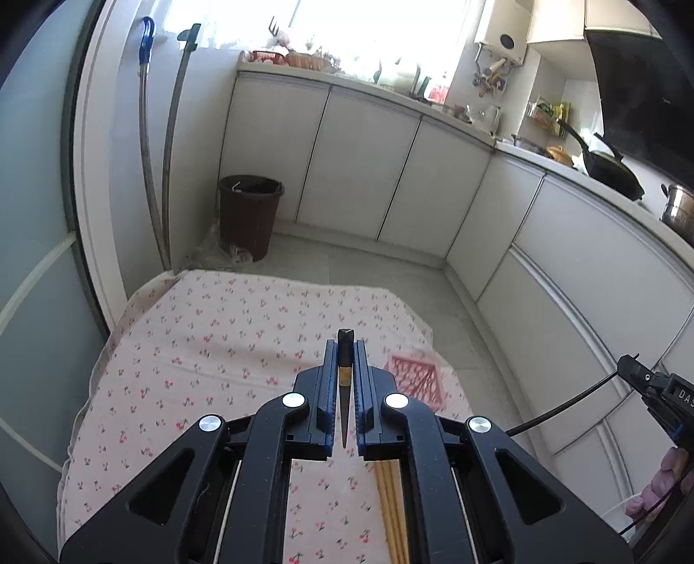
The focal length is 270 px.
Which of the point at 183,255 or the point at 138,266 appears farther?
the point at 183,255

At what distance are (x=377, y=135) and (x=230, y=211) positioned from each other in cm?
66.7

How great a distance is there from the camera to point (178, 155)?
2.071ft

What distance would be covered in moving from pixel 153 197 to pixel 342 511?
0.619m

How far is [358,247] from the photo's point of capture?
133.9 centimetres

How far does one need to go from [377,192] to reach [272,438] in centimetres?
120.3

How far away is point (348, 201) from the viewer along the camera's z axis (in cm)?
118.0

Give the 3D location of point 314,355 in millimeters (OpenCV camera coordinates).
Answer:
(-52, 117, 421)

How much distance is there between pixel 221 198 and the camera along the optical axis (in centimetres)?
87.9

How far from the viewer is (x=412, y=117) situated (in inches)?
37.66

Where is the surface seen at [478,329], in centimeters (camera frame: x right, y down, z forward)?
(59.4, 20.7, 109.1)

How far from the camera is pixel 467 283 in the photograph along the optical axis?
3.835 feet

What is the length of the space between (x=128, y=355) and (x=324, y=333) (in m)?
0.345

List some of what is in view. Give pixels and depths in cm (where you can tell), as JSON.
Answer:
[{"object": "white cabinets", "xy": [360, 169], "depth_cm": 109.2}, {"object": "black chopstick", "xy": [345, 347]}, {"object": "dark bin", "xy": [250, 215], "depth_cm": 88.7}]

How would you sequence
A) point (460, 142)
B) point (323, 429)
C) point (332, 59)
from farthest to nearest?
point (332, 59)
point (460, 142)
point (323, 429)

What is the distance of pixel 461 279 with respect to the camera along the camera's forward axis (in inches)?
48.31

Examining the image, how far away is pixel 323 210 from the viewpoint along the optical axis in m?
1.197

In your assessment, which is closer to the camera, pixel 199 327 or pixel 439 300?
pixel 199 327
